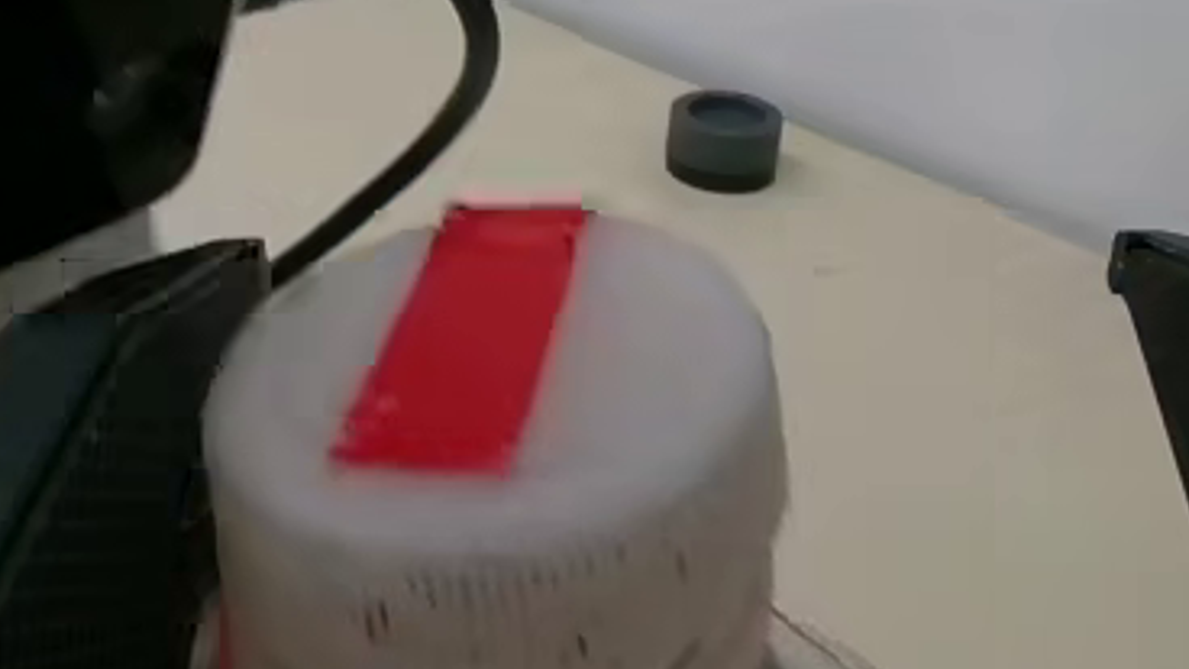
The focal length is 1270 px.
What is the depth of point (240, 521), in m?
0.08
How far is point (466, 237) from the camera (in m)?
0.10
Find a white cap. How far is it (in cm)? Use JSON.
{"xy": [499, 657], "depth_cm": 7.3}
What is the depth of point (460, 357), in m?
0.09
